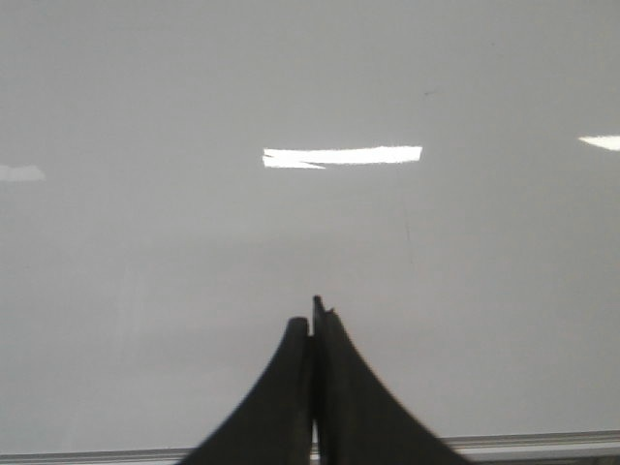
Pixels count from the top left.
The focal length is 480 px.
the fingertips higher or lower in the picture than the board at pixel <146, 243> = lower
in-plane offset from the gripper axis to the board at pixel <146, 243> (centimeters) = 11.9 to the left and 6.4 down
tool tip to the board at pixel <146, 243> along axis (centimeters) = 21.5
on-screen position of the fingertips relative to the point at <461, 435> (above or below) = above
